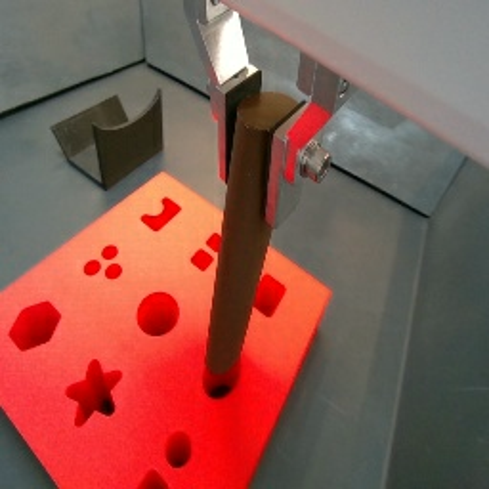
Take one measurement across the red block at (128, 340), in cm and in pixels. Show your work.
True size ~ 22.7 cm
Edges: (31, 271), (266, 439)
Size in the image = sqrt((266 - 31)**2 + (439 - 271)**2) = 289 px
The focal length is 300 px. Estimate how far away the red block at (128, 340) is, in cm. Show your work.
Depth = focal length * true size / size in the image = 300 * 22.7 / 289 = 23.6 cm
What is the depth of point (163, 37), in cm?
63.0
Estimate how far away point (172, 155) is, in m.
0.483
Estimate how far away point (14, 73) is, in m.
0.495
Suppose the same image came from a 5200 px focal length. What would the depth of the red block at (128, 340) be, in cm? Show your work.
Depth = focal length * true size / size in the image = 5200 * 22.7 / 289 = 408.4 cm
